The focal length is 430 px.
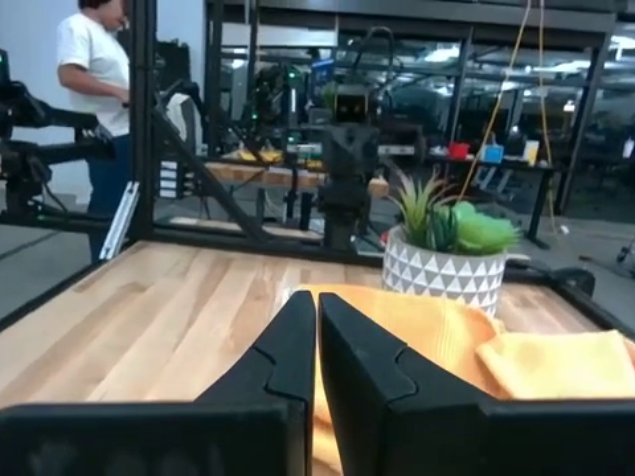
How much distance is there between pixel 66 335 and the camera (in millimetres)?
445

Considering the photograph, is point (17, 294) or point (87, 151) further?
point (17, 294)

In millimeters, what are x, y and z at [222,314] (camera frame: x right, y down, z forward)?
(-119, 96, 535)

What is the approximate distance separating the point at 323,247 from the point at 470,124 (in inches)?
140.02

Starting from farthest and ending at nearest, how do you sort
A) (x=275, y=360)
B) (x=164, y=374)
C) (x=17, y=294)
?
(x=17, y=294), (x=164, y=374), (x=275, y=360)

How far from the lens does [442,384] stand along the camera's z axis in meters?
0.065

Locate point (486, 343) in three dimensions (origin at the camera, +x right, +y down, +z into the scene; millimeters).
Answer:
(151, 95, 400)

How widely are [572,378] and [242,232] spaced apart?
0.582 metres

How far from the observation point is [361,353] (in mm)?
75

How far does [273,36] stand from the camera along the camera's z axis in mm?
3852

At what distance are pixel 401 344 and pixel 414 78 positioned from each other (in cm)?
415.4

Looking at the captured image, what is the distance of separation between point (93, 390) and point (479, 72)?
13.634 feet

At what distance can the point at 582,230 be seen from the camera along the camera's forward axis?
4226mm

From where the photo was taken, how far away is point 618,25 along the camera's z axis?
3763mm

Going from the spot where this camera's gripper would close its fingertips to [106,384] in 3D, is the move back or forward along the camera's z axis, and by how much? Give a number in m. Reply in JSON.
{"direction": "forward", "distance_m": 0.268}

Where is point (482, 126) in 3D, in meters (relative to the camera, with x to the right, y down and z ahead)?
(1.447, -0.989, 3.922)

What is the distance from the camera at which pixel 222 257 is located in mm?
735

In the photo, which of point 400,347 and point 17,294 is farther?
point 17,294

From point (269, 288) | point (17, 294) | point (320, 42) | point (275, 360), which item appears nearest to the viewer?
point (275, 360)

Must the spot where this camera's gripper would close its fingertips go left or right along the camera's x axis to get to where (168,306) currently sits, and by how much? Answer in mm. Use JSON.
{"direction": "left", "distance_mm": 192}

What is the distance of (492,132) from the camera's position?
3.869 meters

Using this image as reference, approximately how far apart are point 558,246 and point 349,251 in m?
3.677

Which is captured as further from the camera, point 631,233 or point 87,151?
point 631,233

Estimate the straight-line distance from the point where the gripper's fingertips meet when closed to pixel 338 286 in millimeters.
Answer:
357

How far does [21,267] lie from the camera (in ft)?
8.316

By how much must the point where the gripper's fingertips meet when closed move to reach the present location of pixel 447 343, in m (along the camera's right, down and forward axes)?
(0.116, 0.078, 0.292)

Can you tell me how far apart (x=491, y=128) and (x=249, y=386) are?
4087mm
